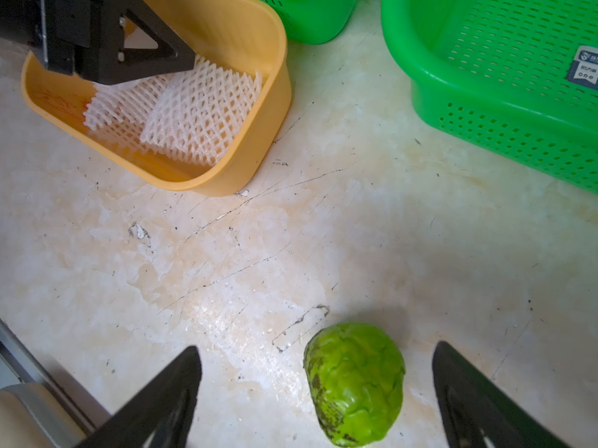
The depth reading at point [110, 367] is 25 centimetres.
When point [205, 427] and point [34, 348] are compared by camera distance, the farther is point [34, 348].
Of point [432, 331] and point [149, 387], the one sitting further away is point [432, 331].
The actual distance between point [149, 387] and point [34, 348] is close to 31 centimetres.
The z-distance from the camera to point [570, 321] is 18 centimetres.
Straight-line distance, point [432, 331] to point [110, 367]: 30 centimetres.
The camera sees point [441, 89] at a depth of 13 centimetres.
